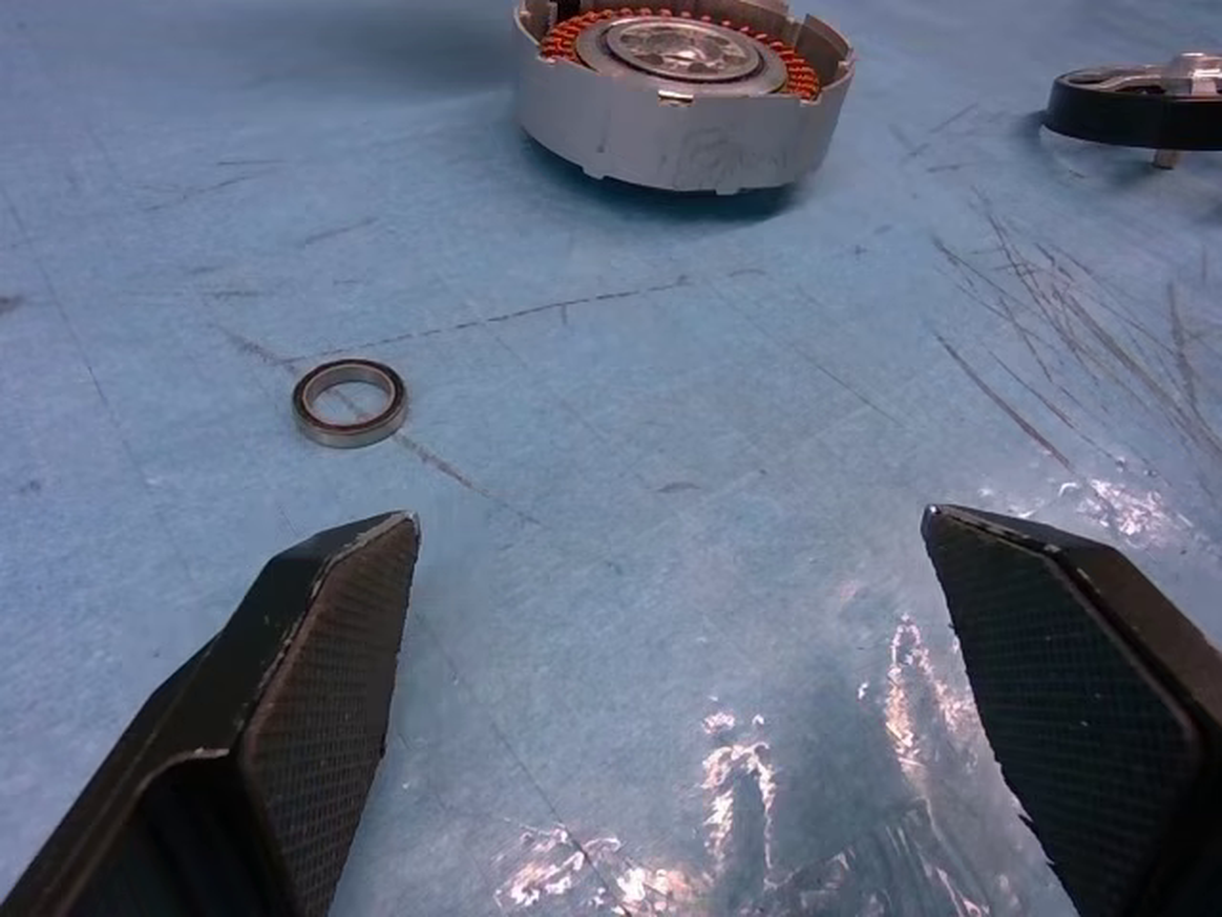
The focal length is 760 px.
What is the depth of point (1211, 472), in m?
0.161
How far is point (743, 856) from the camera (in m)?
0.098
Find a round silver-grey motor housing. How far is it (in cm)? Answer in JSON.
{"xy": [669, 96], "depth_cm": 18.2}
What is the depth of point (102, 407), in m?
0.136
